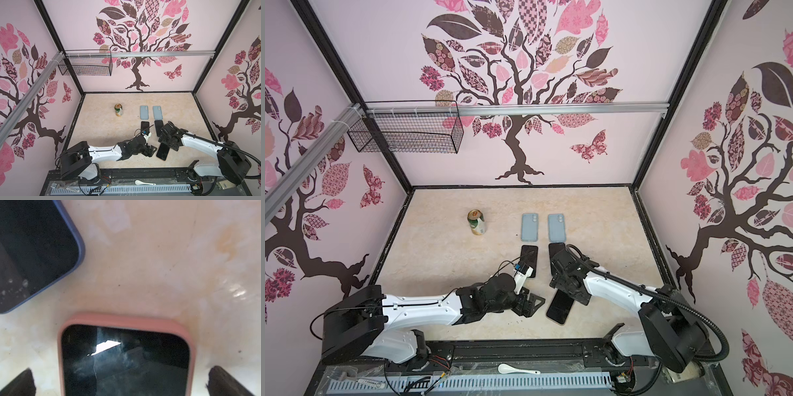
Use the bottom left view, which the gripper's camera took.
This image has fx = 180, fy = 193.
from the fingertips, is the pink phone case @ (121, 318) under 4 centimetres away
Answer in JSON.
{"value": true}
